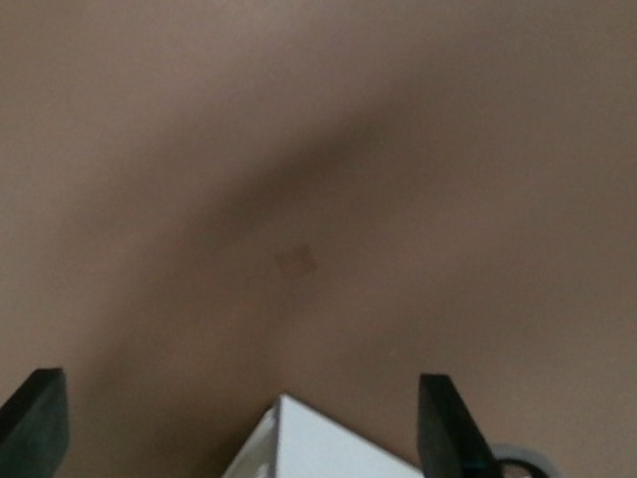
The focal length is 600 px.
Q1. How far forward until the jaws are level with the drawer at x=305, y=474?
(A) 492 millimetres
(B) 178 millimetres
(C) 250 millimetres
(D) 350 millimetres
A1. (C)

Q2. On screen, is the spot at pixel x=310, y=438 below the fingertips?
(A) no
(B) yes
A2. (B)

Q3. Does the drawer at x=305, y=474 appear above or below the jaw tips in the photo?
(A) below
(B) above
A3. (A)

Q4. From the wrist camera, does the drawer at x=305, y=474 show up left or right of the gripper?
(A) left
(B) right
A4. (B)

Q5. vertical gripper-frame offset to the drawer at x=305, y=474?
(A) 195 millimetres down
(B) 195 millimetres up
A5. (A)

